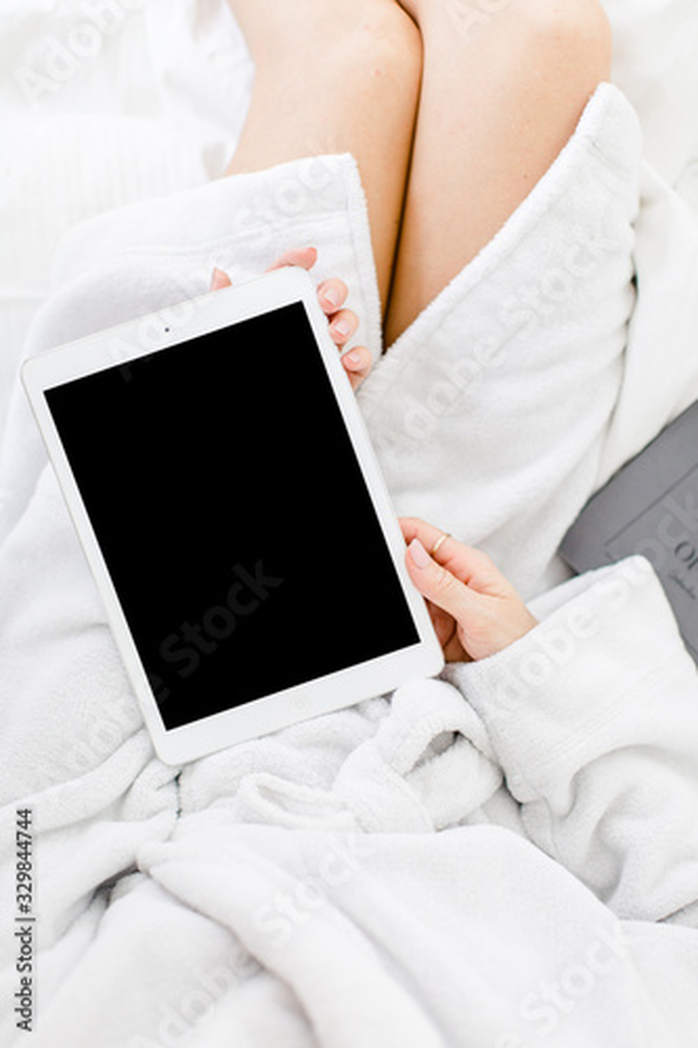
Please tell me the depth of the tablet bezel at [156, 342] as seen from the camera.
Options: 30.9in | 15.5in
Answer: 30.9in
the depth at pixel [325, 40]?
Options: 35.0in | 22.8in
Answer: 35.0in
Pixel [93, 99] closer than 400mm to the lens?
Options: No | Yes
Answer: No
